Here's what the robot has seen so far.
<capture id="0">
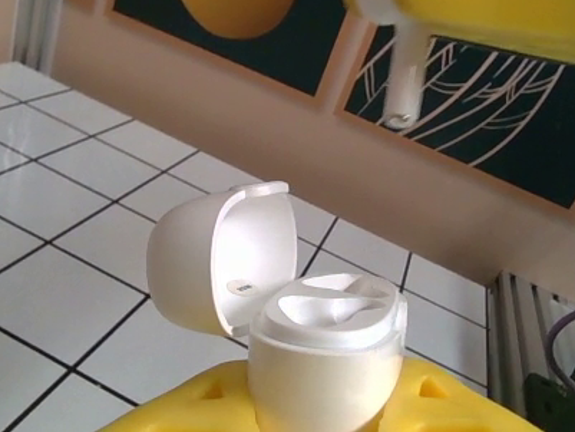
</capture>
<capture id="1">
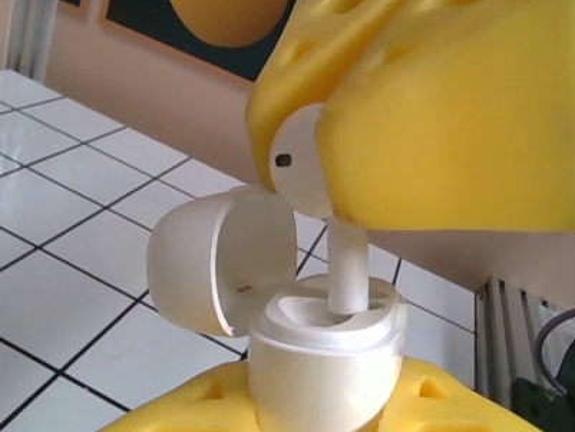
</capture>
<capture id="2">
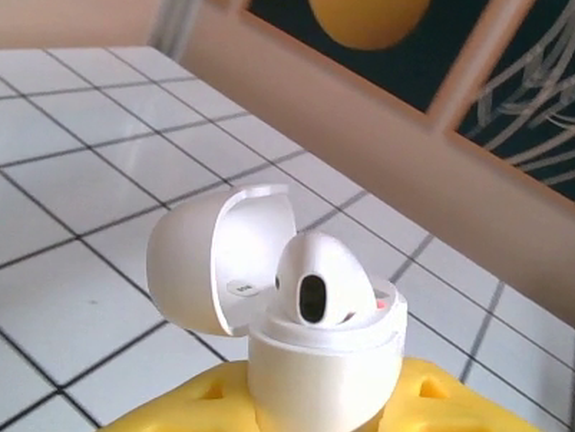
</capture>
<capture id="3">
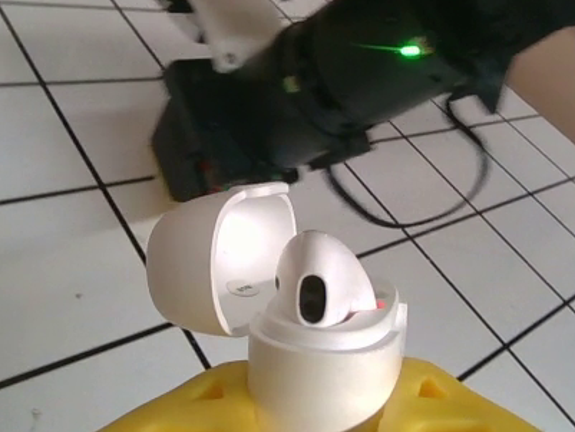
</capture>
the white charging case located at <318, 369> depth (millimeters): 72
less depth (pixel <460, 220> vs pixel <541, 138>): pixel <460, 220>
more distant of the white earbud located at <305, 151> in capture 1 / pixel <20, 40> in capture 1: pixel <20, 40> in capture 1
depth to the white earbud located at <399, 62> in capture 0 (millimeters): 98
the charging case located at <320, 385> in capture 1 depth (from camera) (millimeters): 72
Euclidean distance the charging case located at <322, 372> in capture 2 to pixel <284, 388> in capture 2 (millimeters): 6
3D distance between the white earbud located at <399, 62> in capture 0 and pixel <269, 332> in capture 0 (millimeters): 52
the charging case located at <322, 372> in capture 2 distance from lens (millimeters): 72
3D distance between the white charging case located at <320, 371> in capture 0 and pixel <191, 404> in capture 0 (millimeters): 18
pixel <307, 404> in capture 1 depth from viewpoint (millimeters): 73
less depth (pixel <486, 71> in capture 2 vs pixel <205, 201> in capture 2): pixel <205, 201> in capture 2
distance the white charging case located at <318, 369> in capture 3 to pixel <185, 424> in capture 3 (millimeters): 18
